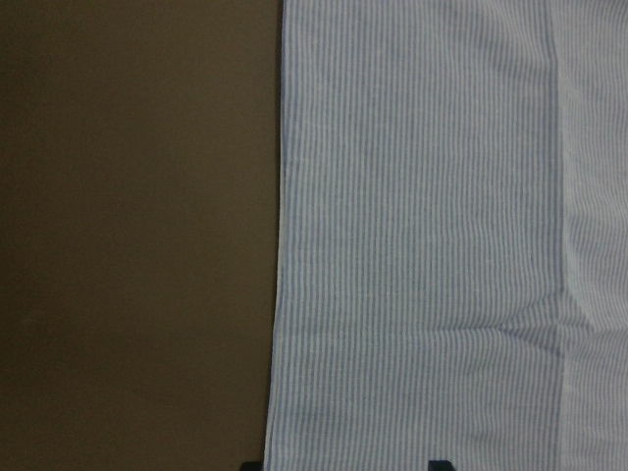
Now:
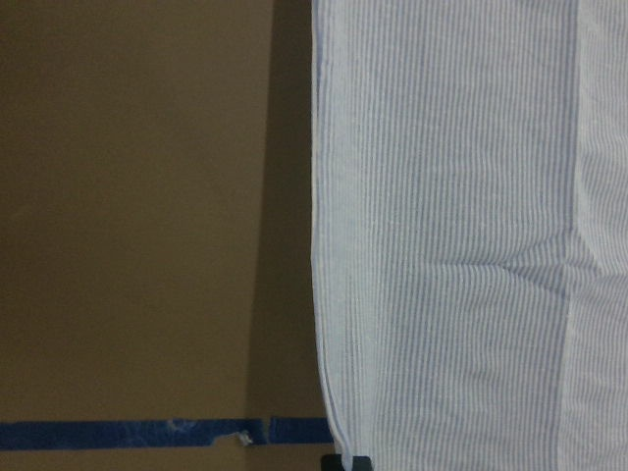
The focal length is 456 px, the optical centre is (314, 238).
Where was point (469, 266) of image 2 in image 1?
[466, 330]
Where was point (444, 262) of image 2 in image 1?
[441, 328]
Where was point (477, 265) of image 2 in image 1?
[474, 329]
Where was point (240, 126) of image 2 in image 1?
[239, 211]
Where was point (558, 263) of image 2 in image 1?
[552, 323]
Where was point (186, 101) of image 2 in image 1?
[186, 191]
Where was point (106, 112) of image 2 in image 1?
[107, 207]
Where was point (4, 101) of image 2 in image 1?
[6, 203]
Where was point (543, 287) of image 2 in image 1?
[538, 346]
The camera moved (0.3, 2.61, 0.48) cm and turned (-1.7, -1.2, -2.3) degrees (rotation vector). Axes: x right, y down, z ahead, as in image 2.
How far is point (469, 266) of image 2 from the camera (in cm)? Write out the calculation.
Same point in image 1: (466, 330)
Lens distortion: small
With the camera's turn undone = (466, 330) rotated by (1.7, 1.2, 2.3) degrees = (472, 323)
Parallax in y = 323 - 266 = 57 px
Pixels from centre = 323 - 238 = 85 px
Depth = (focal length · move down - pixels from centre · move ahead) / parallax = (456 · 2.61 - 85 · 0.48) / 57 = (1190.16 - 40.8) / 57 = 1149.36 / 57 = 20.2 cm
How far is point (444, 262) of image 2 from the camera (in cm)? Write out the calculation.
Same point in image 1: (441, 328)
Lens distortion: small
With the camera's turn undone = (441, 328) rotated by (1.7, 1.2, 2.3) degrees = (447, 320)
Parallax in y = 320 - 262 = 58 px
Pixels from centre = 320 - 238 = 82 px
Depth = (focal length · move down - pixels from centre · move ahead) / parallax = (456 · 2.61 - 82 · 0.48) / 58 = (1190.16 - 39.36) / 58 = 1150.8 / 58 = 19.8 cm
